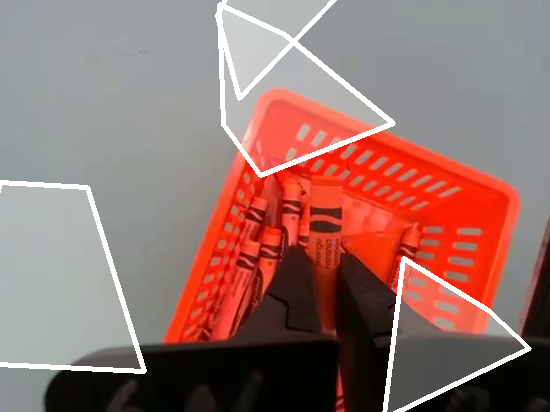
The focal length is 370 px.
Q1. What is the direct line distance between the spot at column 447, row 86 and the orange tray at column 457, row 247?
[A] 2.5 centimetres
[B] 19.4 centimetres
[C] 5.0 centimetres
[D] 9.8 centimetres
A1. D

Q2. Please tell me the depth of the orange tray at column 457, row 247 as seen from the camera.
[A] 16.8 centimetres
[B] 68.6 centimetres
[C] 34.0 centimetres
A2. A

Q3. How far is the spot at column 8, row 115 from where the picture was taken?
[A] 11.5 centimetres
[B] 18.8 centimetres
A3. B

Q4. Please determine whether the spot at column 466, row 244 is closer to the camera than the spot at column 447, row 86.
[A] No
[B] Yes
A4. B

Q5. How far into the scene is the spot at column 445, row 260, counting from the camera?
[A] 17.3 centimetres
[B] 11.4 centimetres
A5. A

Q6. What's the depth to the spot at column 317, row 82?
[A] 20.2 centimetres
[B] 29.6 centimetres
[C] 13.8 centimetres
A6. A

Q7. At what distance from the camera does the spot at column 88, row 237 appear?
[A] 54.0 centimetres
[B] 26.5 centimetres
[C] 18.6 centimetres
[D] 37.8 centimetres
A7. C

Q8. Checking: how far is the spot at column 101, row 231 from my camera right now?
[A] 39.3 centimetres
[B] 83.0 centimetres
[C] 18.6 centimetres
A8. C

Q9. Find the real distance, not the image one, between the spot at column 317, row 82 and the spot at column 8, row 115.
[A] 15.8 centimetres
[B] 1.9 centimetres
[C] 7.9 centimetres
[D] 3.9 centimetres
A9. A

